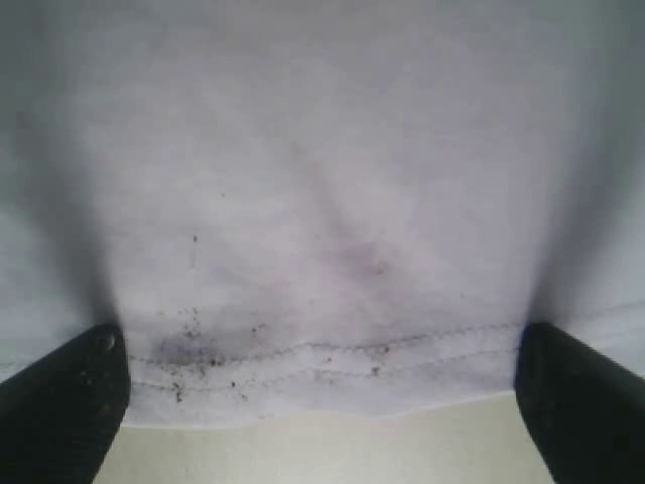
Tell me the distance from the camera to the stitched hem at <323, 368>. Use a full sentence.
The distance between the lens and the stitched hem at <323, 368> is 4.9 inches.
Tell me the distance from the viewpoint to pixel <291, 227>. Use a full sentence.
The estimated depth of pixel <291, 227> from the camera is 4.4 inches.
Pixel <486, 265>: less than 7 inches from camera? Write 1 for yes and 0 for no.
1
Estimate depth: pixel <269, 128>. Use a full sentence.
The photo places pixel <269, 128> at a depth of 4.2 inches.
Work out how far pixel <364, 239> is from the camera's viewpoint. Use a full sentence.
From where the picture was taken, pixel <364, 239> is about 4.5 inches away.
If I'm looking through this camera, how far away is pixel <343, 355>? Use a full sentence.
The depth of pixel <343, 355> is 4.8 inches.
